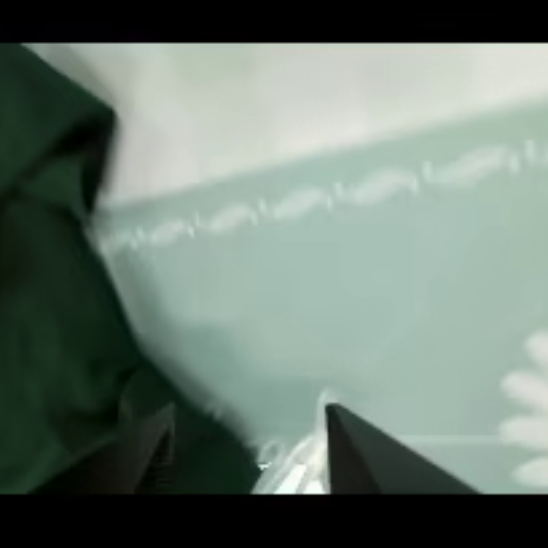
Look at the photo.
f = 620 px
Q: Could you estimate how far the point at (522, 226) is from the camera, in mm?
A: roughly 240 millimeters
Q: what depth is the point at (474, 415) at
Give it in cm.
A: roughly 27.0 centimeters
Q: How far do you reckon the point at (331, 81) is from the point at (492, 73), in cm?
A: roughly 6.1 centimeters
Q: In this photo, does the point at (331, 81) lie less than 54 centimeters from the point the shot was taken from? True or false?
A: true
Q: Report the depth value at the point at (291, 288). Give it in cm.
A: roughly 29.3 centimeters
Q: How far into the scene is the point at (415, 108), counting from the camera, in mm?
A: roughly 245 millimeters
